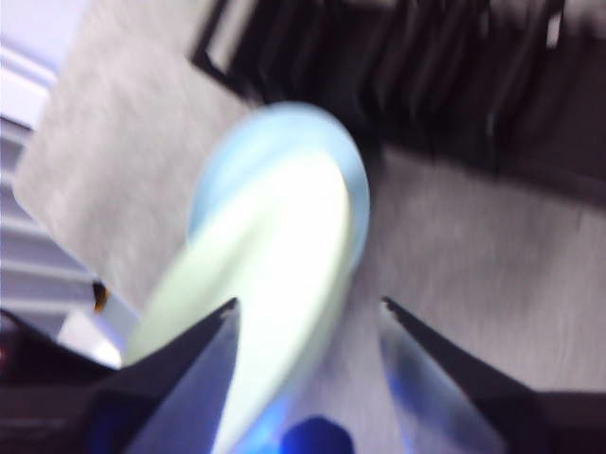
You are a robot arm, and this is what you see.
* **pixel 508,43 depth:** 320 mm.
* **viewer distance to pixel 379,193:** 364 mm.
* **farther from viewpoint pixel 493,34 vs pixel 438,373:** Pixel 493,34.
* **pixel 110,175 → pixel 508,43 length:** 483 mm.
